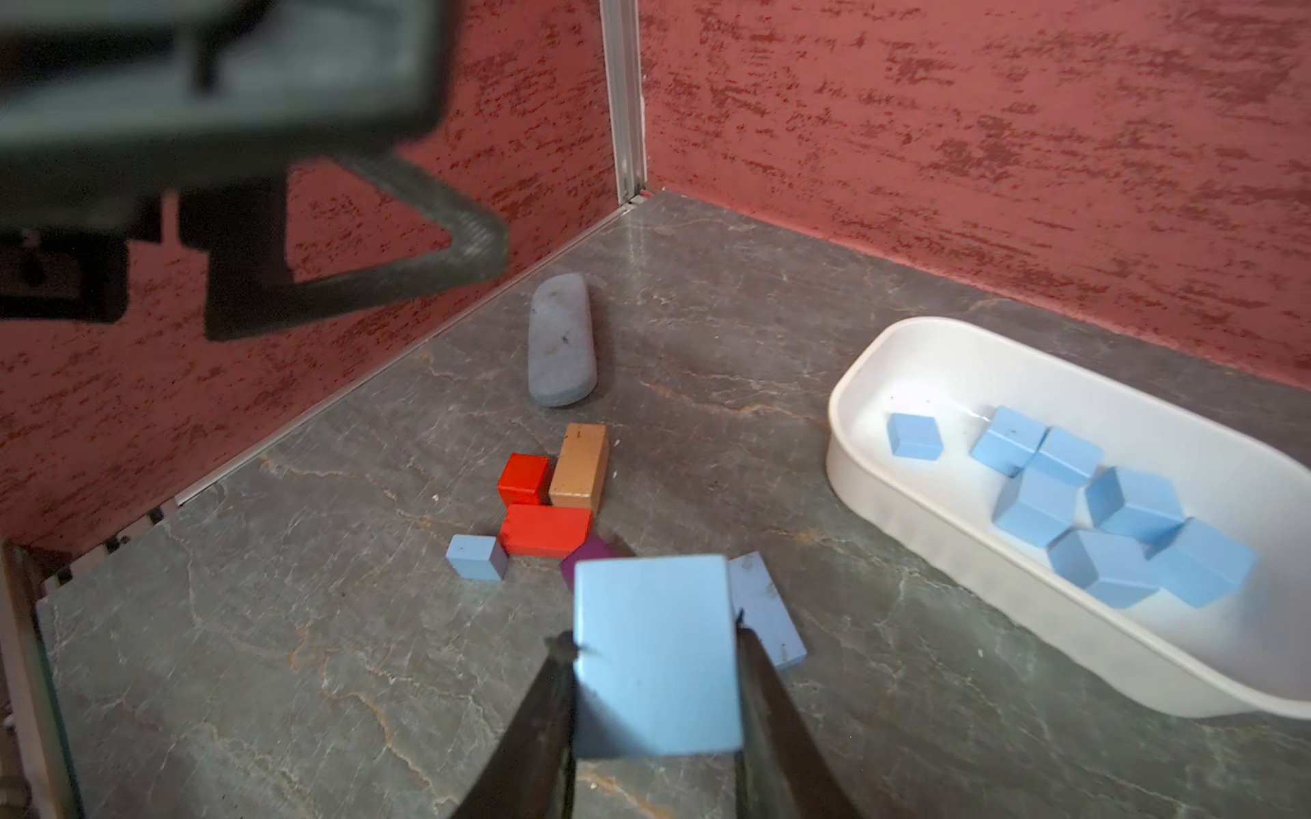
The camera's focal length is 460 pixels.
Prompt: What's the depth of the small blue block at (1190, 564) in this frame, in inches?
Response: 10.2 inches

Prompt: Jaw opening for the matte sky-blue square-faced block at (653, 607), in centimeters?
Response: 2.8 centimeters

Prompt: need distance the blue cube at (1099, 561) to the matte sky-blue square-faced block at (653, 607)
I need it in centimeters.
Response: 31.2 centimeters

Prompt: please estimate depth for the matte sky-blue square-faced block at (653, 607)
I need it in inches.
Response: 3.3 inches

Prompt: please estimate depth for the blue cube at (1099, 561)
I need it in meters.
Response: 0.259 meters

